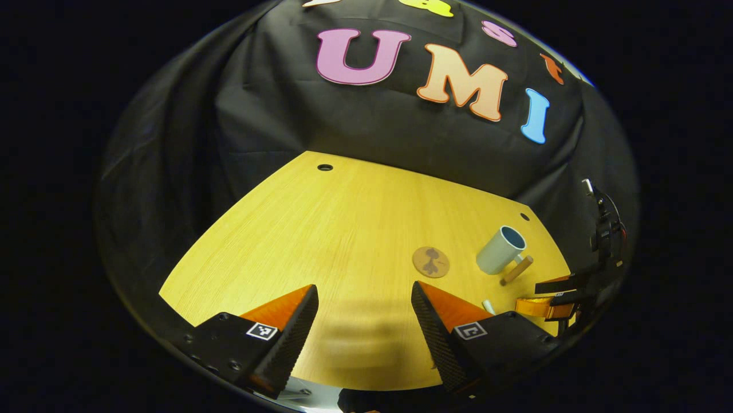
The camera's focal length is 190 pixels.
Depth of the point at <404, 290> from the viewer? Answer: 27.6 cm
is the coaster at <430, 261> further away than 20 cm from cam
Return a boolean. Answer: true
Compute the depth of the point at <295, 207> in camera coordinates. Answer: 40.0 cm
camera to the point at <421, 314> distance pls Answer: 11.1 cm
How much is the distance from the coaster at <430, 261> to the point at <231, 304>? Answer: 36.6 cm
